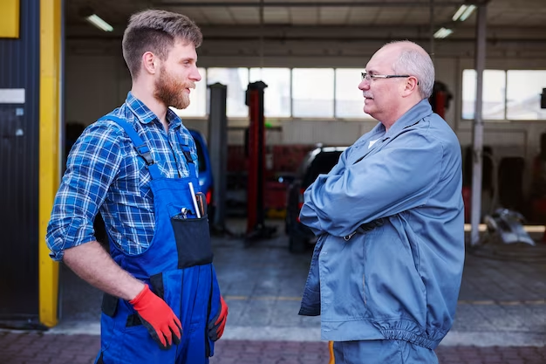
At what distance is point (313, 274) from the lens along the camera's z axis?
2.22m

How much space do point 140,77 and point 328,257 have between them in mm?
964

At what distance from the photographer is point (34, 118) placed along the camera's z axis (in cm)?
521

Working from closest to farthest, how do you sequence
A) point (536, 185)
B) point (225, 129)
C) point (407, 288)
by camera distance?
point (407, 288) < point (225, 129) < point (536, 185)

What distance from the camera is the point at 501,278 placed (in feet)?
25.9

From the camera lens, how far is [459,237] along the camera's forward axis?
7.01ft

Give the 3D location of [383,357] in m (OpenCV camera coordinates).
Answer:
(0.38, 0.61, 2.03)

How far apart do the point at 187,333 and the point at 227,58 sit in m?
17.6

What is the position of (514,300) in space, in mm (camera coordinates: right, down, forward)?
(2681, 1319, 6523)

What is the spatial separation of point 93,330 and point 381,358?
3843 mm

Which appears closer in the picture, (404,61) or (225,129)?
(404,61)

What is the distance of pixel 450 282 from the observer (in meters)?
2.10

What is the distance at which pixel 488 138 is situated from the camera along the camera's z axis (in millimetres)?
18859

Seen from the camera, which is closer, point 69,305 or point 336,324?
point 336,324

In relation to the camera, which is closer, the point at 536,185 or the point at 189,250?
the point at 189,250

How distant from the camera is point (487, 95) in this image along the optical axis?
20016 mm

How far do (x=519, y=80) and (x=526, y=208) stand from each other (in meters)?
5.18

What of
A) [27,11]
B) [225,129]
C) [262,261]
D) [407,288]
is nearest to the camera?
[407,288]

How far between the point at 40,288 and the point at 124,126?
3742mm

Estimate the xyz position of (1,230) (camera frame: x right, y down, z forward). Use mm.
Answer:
(-2425, 436, 5238)

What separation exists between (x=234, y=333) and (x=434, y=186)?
357 centimetres

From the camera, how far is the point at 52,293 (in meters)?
5.27

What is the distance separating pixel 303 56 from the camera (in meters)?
19.2
